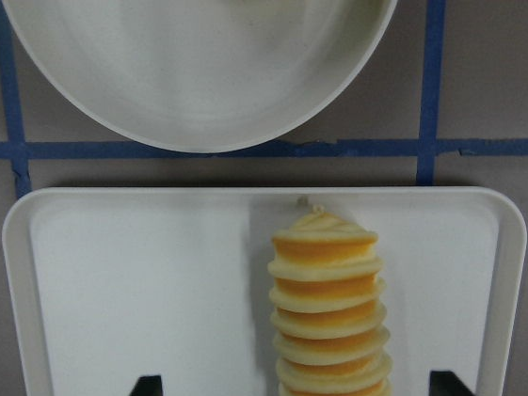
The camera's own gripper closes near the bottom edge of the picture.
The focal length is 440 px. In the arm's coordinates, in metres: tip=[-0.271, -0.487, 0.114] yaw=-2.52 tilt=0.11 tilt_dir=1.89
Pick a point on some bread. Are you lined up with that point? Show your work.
Bread: pixel (327, 329)
Where the gripper would land: (288, 305)
Error right in the image ≈ 0.021 m
Error up in the image ≈ -0.012 m
Image right, in the arm's axes = (cos(yaw), sin(yaw)) = (cos(-2.52), sin(-2.52)) = (-0.813, -0.582)
Image up, in the arm's axes = (-sin(yaw), cos(yaw)) = (0.582, -0.813)
Move = error right * image right + error up * image up = 0.021 * (-0.813, -0.582) + (-0.012) * (0.582, -0.813) = (-0.024, -0.002) m
New position = tip + move = (-0.271, -0.487) + (-0.024, -0.002) = (-0.295, -0.489) m
Length of the move = sqrt((-0.024)^2 + (-0.002)^2) = 0.024 m
Lined up (within 0.02 m)? 0.024 >= 0.02, so no
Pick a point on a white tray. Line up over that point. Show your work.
White tray: pixel (147, 283)
Where the gripper would land: (288, 305)
Error right in the image ≈ -0.087 m
Error up in the image ≈ 0.001 m
Image right, in the arm's axes = (cos(yaw), sin(yaw)) = (cos(-2.52), sin(-2.52)) = (-0.813, -0.582)
Image up, in the arm's axes = (-sin(yaw), cos(yaw)) = (0.582, -0.813)
Move = error right * image right + error up * image up = -0.087 * (-0.813, -0.582) + 0.001 * (0.582, -0.813) = (0.071, 0.050) m
New position = tip + move = (-0.271, -0.487) + (0.071, 0.050) = (-0.200, -0.437) m
Length of the move = sqrt(0.071^2 + 0.050^2) = 0.087 m
Already lined up (within 0.02 m)? 0.087 >= 0.02, so no
